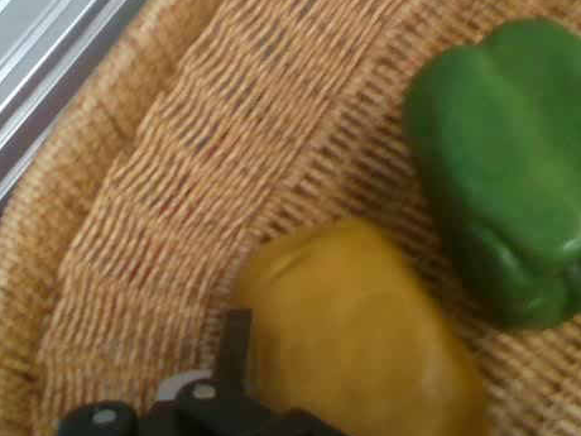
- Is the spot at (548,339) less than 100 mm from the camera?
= No
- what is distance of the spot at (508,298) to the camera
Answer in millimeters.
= 198
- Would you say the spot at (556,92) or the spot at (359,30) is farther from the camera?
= spot at (359,30)
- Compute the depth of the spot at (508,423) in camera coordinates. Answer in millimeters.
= 220
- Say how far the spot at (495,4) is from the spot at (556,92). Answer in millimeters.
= 91
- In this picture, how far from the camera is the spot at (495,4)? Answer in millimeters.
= 280
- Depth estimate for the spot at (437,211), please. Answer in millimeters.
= 213
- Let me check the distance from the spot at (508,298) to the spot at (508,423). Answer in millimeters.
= 44
